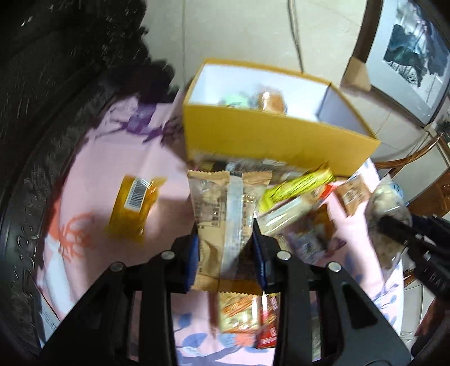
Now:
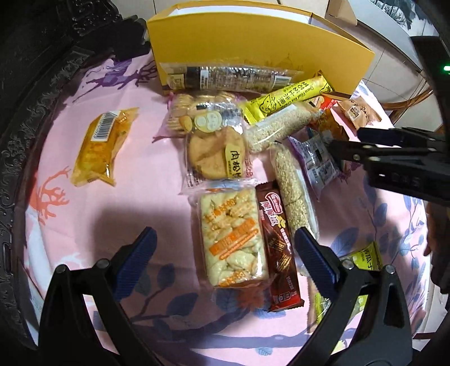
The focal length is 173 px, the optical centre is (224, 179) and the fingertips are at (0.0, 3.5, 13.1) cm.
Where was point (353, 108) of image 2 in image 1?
[349, 193]
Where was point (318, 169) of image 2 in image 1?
[307, 256]
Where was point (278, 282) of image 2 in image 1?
[264, 331]
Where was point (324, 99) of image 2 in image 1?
[325, 188]
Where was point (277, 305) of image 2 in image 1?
[262, 345]
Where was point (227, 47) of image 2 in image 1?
[251, 143]
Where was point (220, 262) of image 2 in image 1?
[229, 318]
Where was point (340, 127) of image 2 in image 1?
[330, 221]
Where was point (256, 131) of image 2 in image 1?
[264, 225]
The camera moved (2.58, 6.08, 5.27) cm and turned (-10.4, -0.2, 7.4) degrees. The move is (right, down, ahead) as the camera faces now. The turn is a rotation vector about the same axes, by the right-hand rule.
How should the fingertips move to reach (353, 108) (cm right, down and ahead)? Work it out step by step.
In image 1: (349, 193)
Lens distortion: too large to triangulate
Depth by eye ≈ 20.3 cm
Right of the camera ≈ 20.7 cm
Down from the camera ≈ -11.3 cm
Offset = (right, down, depth) − fingertips = (20.7, -11.3, 20.3) − (0.0, 3.5, 13.1) = (20.7, -14.8, 7.2) cm
Is that point where the fingertips would close? no
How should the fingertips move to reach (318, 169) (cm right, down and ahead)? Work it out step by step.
In image 1: (307, 256)
Lens distortion: too large to triangulate
Depth by eye ≈ 15.3 cm
Right of the camera ≈ 9.3 cm
Down from the camera ≈ -1.0 cm
Offset = (right, down, depth) − fingertips = (9.3, -1.0, 15.3) − (0.0, 3.5, 13.1) = (9.3, -4.5, 2.2) cm
Is that point where the fingertips would close? no
